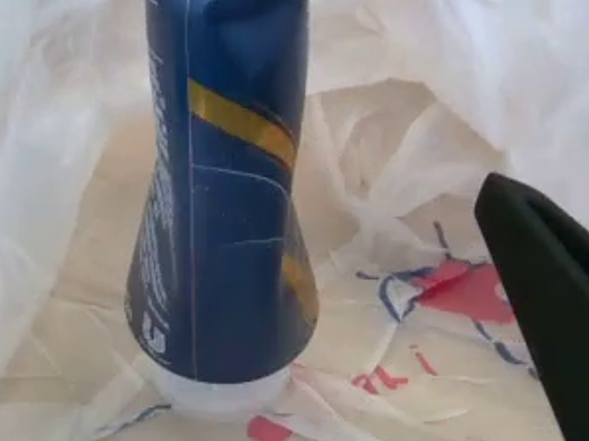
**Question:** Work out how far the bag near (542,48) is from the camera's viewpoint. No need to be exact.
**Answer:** 22cm.

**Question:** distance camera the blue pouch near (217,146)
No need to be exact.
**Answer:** 12cm.

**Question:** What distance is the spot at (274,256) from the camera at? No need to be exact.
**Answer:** 14cm.

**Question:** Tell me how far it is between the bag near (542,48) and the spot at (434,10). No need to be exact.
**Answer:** 4cm.

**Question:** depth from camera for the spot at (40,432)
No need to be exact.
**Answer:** 18cm.

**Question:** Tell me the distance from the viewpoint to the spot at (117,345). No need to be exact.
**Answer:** 21cm.

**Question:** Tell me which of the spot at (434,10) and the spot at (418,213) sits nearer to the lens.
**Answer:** The spot at (434,10).

